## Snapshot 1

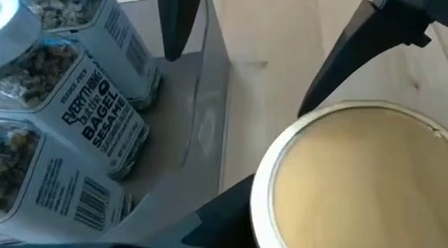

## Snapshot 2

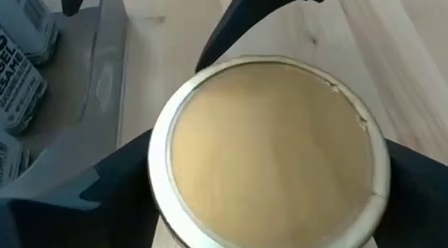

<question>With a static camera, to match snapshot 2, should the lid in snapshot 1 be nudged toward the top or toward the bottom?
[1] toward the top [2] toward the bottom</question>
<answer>1</answer>
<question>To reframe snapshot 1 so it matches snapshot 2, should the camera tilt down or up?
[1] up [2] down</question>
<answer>2</answer>
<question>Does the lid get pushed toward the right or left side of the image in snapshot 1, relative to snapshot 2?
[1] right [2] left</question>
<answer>1</answer>
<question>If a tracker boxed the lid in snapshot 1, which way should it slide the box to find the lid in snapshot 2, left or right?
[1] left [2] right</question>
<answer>1</answer>
